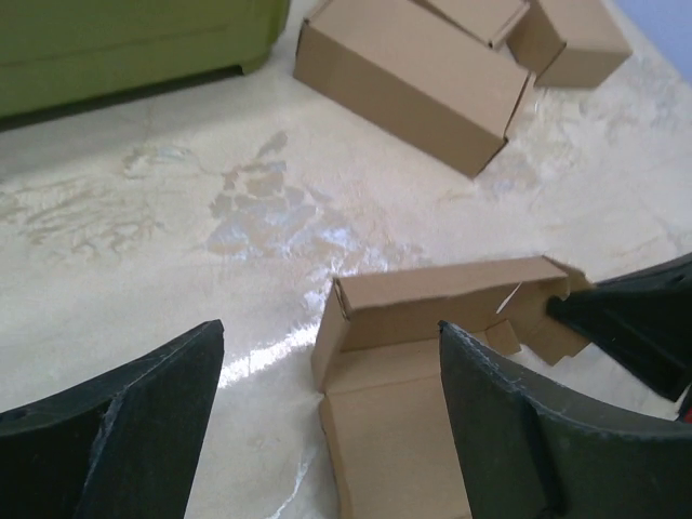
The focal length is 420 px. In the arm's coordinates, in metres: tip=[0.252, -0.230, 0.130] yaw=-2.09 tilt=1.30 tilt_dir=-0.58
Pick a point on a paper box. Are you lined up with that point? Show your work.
Paper box: at (568, 40)
Going straight down, the gripper lands at: (291, 389)
Offset right in the image ≈ 0.237 m
Offset up in the image ≈ 0.319 m
Image right, in the arm's axes = (cos(yaw), sin(yaw)) = (cos(-2.09), sin(-2.09)) = (-0.496, -0.868)
Image up, in the arm's axes = (-sin(yaw), cos(yaw)) = (0.868, -0.496)
Move = offset right · image right + offset up · image up = 0.237 · (-0.496, -0.868) + 0.319 · (0.868, -0.496) = (0.159, -0.364) m
New position = tip + move = (0.252, -0.230) + (0.159, -0.364) = (0.411, -0.594) m
Distance to move = √(0.159² + (-0.364)²) = 0.397 m
Lined up (within 0.02 m)? 0.397 ≥ 0.02, so no
